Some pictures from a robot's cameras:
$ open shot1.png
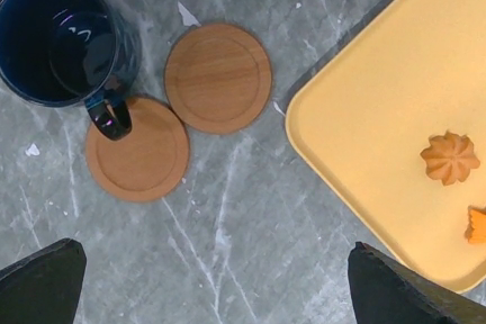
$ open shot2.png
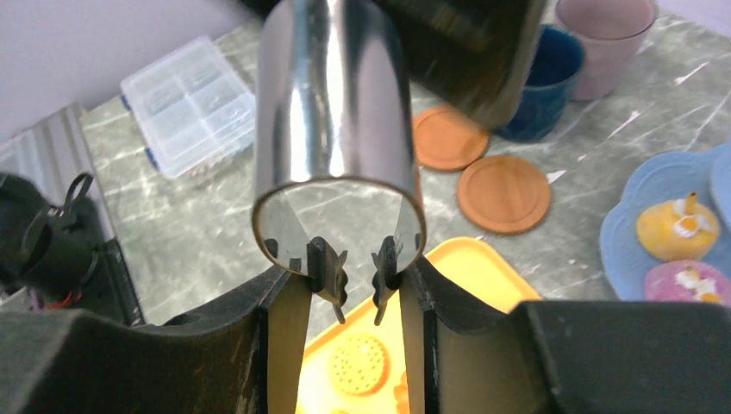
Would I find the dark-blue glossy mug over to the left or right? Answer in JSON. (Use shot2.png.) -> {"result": "right"}
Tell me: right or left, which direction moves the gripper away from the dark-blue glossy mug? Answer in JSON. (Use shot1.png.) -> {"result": "right"}
